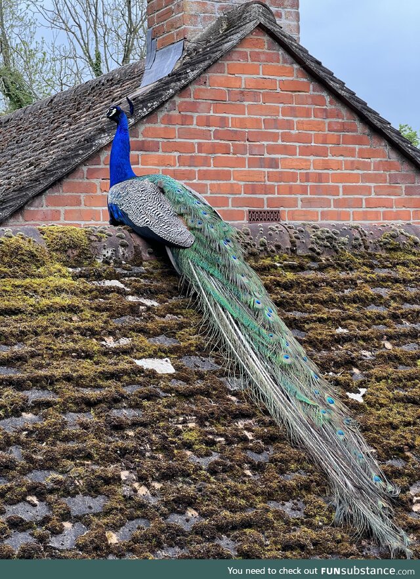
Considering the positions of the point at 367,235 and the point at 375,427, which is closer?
the point at 375,427

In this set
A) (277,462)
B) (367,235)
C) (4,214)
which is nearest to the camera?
(277,462)

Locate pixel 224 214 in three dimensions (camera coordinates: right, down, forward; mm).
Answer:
(135, -713, 7656)

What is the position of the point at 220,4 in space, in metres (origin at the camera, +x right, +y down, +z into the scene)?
(0.11, -2.94, 8.29)

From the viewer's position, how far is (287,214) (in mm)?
7887

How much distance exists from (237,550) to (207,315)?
1.46 meters

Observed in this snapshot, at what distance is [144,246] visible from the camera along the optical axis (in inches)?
155

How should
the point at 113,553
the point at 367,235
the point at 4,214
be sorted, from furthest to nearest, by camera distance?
the point at 4,214, the point at 367,235, the point at 113,553

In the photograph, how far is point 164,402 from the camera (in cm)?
282

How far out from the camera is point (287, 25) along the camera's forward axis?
8.63 meters

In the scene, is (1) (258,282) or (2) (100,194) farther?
(2) (100,194)

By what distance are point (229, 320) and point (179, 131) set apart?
14.0 feet

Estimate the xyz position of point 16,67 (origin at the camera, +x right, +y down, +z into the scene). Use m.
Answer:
(-4.47, -5.13, 18.56)

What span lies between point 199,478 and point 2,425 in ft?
2.08

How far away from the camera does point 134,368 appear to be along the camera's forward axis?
117 inches

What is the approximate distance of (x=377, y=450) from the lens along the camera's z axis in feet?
9.61

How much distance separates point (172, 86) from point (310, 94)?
4.80ft

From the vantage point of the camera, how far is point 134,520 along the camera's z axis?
2260 mm

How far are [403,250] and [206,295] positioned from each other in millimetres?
1430

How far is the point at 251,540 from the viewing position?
7.49 feet

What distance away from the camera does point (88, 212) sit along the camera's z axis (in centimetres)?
720

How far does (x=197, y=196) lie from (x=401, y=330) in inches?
54.5

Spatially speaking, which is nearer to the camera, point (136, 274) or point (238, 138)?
point (136, 274)
